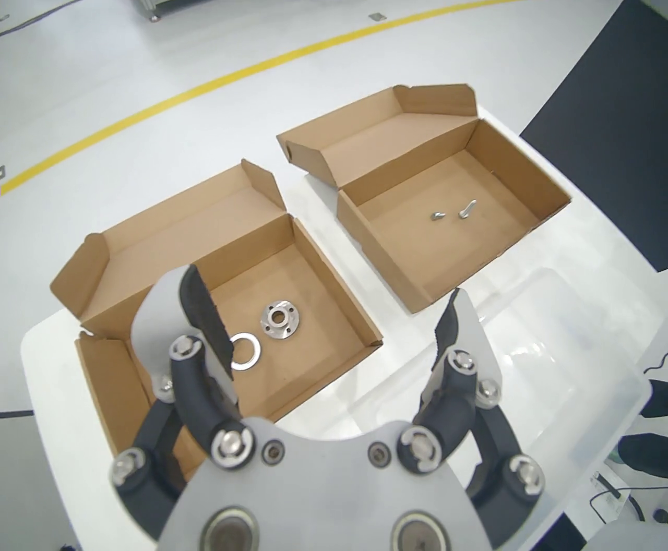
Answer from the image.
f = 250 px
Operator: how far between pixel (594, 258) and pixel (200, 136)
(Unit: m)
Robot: Roughly 1.780 m in a straight line.
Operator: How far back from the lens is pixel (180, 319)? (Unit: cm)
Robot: Maybe 8.3 cm.
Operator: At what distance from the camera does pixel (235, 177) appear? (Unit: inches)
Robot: About 20.6 in.
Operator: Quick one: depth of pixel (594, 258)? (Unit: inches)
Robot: Around 16.4 in.
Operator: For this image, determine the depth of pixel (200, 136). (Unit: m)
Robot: Maybe 1.432 m.
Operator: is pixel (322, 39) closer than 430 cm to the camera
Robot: Yes.
